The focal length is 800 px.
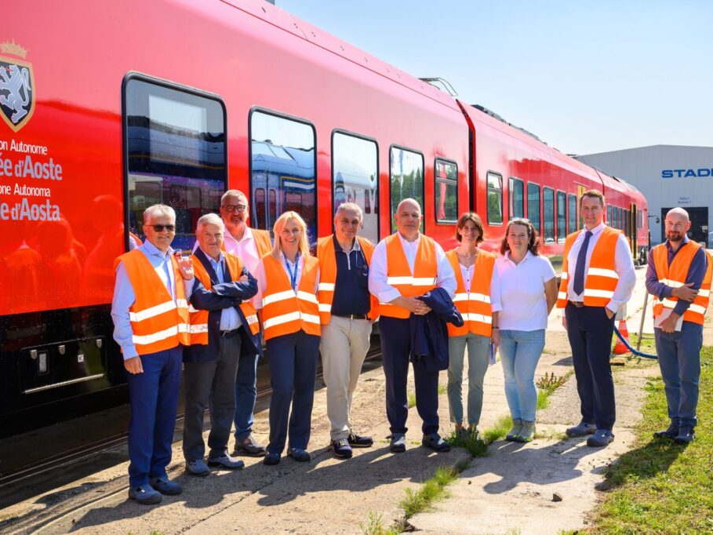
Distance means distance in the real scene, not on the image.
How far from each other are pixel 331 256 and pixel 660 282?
239cm

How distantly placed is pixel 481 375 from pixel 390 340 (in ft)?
2.59

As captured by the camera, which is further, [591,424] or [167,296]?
[591,424]

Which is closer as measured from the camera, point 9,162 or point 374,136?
point 9,162

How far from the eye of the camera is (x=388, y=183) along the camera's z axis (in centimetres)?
872

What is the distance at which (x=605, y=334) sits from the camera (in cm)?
571

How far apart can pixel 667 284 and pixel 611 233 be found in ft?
1.79

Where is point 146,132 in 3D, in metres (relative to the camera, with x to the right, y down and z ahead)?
(-1.38, -0.89, 5.27)

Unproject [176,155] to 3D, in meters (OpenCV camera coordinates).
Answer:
(-1.23, -0.77, 5.49)

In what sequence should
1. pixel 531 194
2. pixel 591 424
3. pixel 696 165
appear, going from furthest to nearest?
1. pixel 696 165
2. pixel 531 194
3. pixel 591 424

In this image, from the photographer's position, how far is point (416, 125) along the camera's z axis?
960 cm

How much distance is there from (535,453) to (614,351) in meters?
4.73

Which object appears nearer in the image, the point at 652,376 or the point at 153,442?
the point at 153,442

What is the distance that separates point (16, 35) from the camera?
435 centimetres

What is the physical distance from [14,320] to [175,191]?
154 cm

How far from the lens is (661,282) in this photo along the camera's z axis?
5.84 meters

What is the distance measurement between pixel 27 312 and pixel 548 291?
3.52m

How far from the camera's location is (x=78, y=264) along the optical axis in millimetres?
4698

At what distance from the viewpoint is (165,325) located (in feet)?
14.9

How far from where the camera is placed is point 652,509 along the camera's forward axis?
4.22m

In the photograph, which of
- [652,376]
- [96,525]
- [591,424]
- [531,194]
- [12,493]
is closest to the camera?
[96,525]

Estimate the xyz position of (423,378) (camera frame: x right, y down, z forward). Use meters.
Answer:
(0.47, 0.78, 5.64)

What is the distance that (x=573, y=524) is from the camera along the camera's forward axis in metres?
4.03
